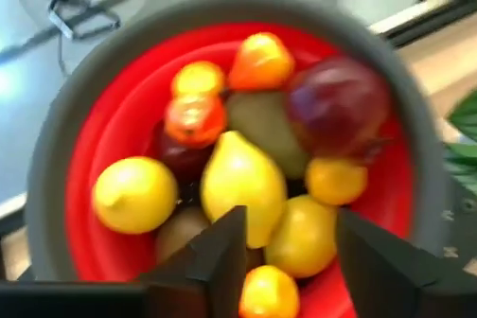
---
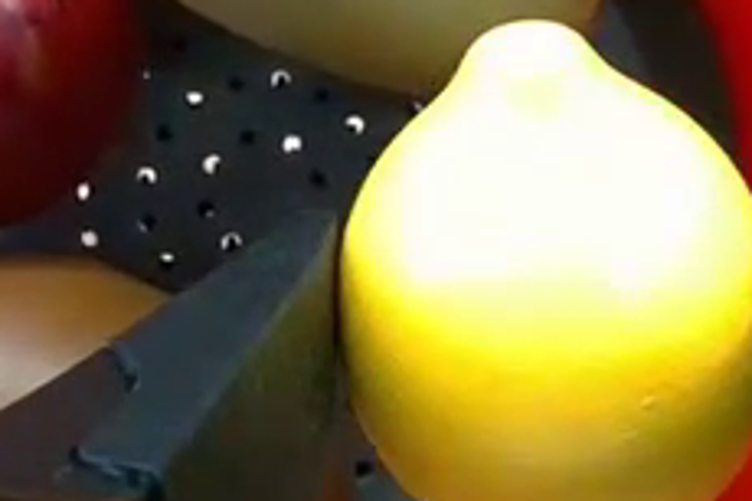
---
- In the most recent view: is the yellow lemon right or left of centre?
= right
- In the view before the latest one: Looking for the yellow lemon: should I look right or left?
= left
